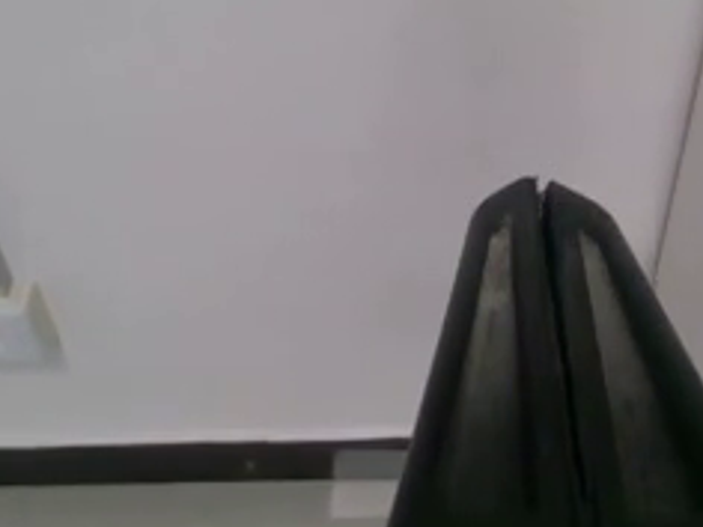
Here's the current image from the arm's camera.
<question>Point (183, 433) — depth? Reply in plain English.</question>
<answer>I'd estimate 1.153 metres.</answer>
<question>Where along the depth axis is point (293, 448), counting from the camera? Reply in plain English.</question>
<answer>I'd say 1.149 metres.</answer>
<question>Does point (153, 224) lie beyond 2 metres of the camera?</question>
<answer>Nope.</answer>
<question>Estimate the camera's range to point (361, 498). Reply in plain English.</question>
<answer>1.174 metres or so.</answer>
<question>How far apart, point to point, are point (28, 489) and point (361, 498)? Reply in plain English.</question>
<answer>Around 0.401 metres.</answer>
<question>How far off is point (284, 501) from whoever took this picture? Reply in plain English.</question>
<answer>Around 1.181 metres.</answer>
